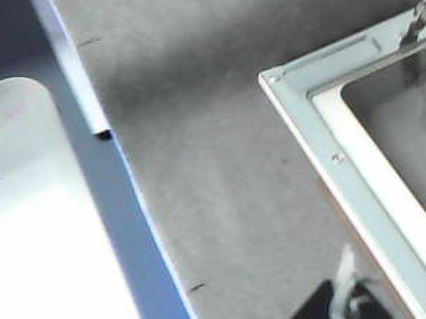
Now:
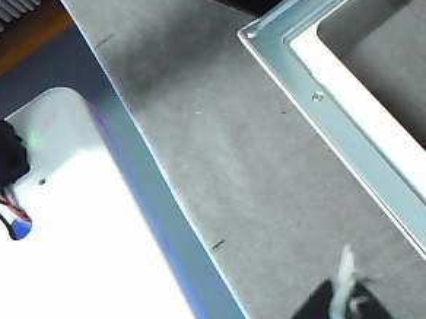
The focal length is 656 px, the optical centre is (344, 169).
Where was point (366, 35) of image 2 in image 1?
[379, 106]
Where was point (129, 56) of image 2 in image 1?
[117, 65]
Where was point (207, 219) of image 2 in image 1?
[187, 258]
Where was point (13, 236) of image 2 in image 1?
out of view
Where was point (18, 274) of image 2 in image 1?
out of view
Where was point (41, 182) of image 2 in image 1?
out of view
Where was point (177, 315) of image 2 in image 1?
out of view
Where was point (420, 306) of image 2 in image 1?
out of view
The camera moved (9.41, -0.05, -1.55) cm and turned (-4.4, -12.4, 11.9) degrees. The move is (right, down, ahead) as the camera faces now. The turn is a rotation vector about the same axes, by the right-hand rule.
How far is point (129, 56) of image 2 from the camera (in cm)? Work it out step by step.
In image 1: (117, 65)
Lens distortion: small
Corrected for the turn = (117, 65) rotated by (4.4, 12.4, -11.9) degrees = (244, 53)
Disparity in x = 244 - 129 = 115 px
Pixels from centre = 244 - 344 = -100 px
Depth = (focal length * move right - pixels from centre * move ahead) / disparity = (656 * 9.41 - (-100) * (-1.55)) / 115 = (6172.96 - 155) / 115 = 6017.96 / 115 = 52.3 cm
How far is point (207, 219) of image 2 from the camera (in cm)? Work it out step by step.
In image 1: (187, 258)
Lens distortion: small
Corrected for the turn = (187, 258) rotated by (4.4, 12.4, -11.9) degrees = (347, 221)
Disparity in x = 347 - 207 = 140 px
Pixels from centre = 347 - 344 = 3 px
Depth = (focal length * move right - pixels from centre * move ahead) / disparity = (656 * 9.41 - 3 * (-1.55)) / 140 = (6172.96 - (-4.65)) / 140 = 6177.61 / 140 = 44.1 cm
